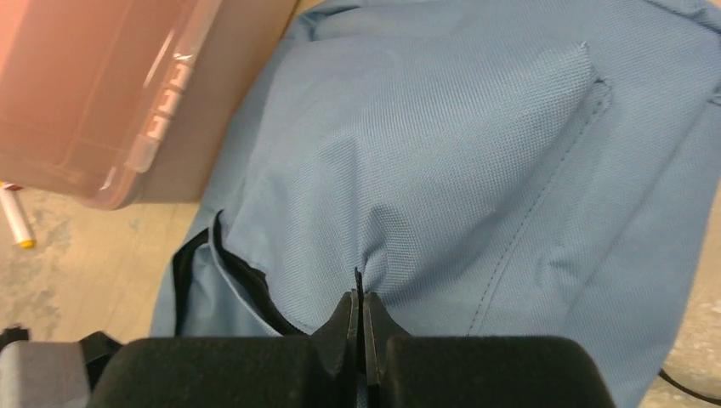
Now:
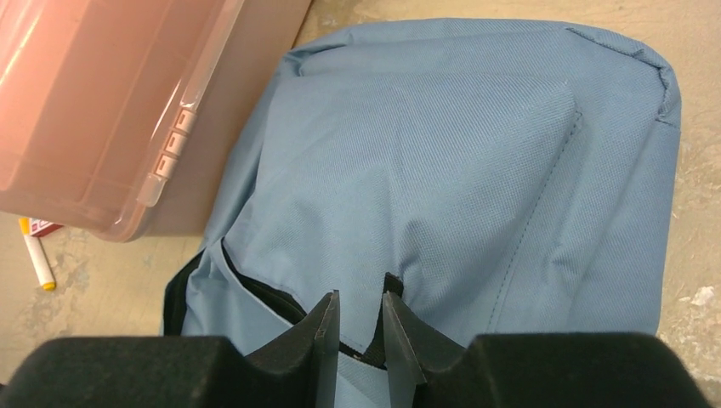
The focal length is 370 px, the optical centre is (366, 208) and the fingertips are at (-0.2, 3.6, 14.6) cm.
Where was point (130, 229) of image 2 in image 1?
[118, 197]
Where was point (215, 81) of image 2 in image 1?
[214, 29]
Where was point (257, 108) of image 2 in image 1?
[263, 72]
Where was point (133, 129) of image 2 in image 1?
[119, 85]
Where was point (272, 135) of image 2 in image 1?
[271, 103]
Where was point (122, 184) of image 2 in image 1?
[109, 145]
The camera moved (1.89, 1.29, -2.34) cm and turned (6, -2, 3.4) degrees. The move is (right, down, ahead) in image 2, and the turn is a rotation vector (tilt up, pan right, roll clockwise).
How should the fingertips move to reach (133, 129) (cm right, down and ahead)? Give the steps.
Same point in image 1: (119, 85)
Lens distortion: small, but the point shifts too little to triangulate reliably
Depth by eye ~ 27.0 cm
Right of the camera ~ -17.3 cm
Down from the camera ~ -5.8 cm
Offset = (right, down, depth) - fingertips = (-17.3, -5.8, 27.0) - (-0.2, 3.6, 14.6) = (-17.1, -9.4, 12.4) cm
Between the fingers? no
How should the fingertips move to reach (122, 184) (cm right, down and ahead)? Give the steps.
Same point in image 1: (109, 145)
Lens distortion: small
Corrected for the turn = (109, 145) rotated by (-6, 2, -3.4) degrees = (128, 200)
Parallax in y = 200 - 184 = 16 px
Pixels from centre = 200 - 208 = -8 px
Depth = (focal length * move down - pixels from centre * move ahead) / parallax = (370 * 1.29 - (-8) * (-2.34)) / 16 = (477.3 - 18.72) / 16 = 458.58 / 16 = 28.7 cm
Right of the camera ~ -19.2 cm
Down from the camera ~ -1.9 cm
Offset = (right, down, depth) - fingertips = (-19.2, -1.9, 28.7) - (-0.2, 3.6, 14.6) = (-19.0, -5.5, 14.1) cm
Between the fingers? no
